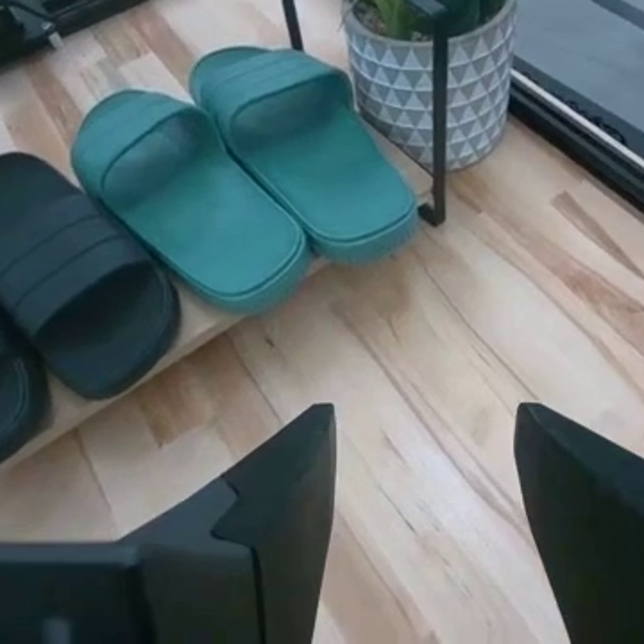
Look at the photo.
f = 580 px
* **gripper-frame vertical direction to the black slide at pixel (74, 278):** down
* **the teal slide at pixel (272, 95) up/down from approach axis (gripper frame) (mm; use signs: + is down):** -63
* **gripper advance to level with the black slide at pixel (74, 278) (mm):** 250
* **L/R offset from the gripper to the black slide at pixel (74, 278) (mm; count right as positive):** -196
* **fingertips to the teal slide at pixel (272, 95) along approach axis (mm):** 353
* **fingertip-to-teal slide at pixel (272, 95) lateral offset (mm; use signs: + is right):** -83
